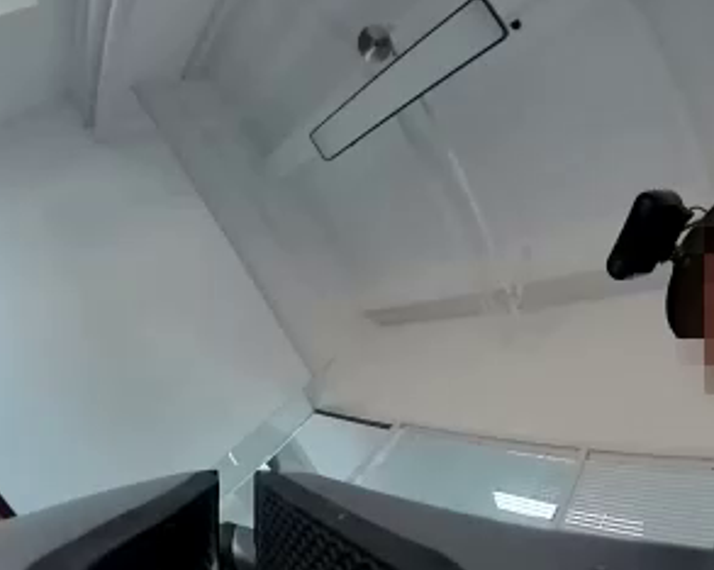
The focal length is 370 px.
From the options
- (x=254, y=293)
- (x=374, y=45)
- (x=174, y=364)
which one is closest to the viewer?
(x=374, y=45)

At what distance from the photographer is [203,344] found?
232.5cm

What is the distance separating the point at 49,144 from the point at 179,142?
37.73 inches

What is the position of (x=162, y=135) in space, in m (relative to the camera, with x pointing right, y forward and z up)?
(-1.392, 2.388, 1.163)

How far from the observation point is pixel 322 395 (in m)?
2.90

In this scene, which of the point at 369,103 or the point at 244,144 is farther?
the point at 244,144

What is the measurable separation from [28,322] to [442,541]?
8.061ft

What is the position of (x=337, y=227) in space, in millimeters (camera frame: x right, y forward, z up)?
(-146, 2990, 460)

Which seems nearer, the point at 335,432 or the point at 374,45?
the point at 374,45

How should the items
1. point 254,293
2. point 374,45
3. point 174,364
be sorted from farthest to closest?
point 254,293 > point 174,364 > point 374,45

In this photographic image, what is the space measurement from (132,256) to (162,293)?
31.8cm

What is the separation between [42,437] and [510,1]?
134.61 inches

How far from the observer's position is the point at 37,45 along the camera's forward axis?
1.34m

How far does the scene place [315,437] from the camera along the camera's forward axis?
280.2 cm

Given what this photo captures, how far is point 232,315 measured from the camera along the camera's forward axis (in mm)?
2505

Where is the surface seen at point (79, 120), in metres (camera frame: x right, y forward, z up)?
(-1.860, 1.974, 1.219)

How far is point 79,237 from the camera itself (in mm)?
1879

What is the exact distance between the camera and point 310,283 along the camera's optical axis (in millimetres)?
3013

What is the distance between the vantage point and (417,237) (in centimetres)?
263.5

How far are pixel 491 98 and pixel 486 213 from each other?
65.7 cm

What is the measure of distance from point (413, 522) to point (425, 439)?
2.35 metres

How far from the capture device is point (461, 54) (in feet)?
4.50

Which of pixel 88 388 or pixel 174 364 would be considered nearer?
pixel 88 388
